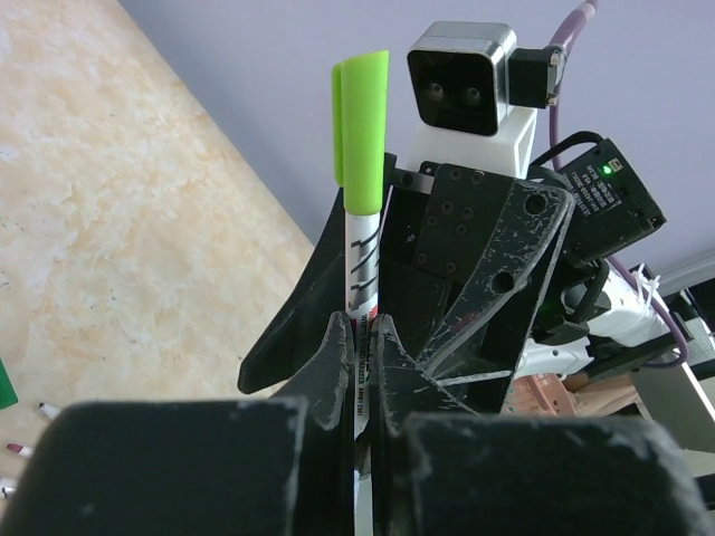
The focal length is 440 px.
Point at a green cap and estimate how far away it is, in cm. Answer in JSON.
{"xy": [361, 75], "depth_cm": 10.5}
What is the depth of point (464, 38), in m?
0.175
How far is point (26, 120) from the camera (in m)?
0.375
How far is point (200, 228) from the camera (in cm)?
50.1
